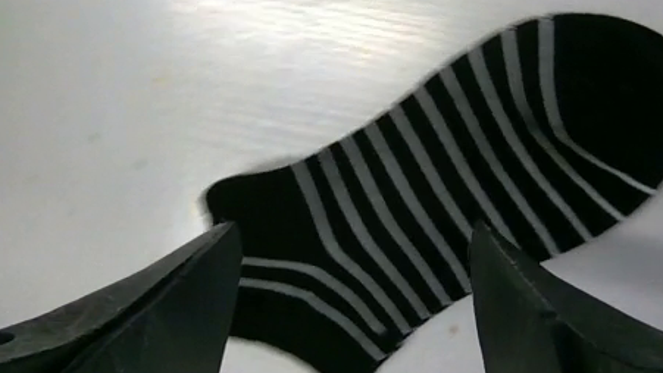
The left-right offset of the sock at pixel <543, 135> with respect to the end effector is 2.6 in right.
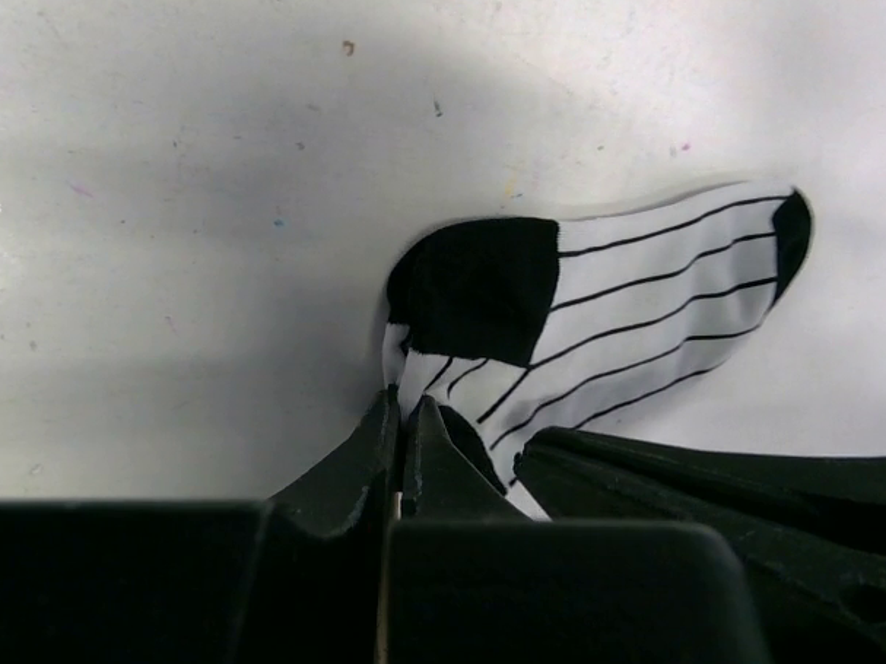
The left-right offset of the sock at pixel <530, 323> with respect to the end effector is 1.4 in right.
